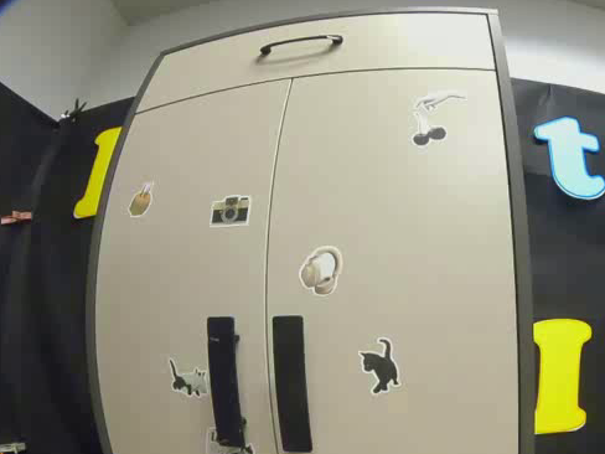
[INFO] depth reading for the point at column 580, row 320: 750 mm
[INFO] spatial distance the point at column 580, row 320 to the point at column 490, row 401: 656 mm
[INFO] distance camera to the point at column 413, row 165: 413 mm
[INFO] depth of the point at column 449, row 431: 315 mm
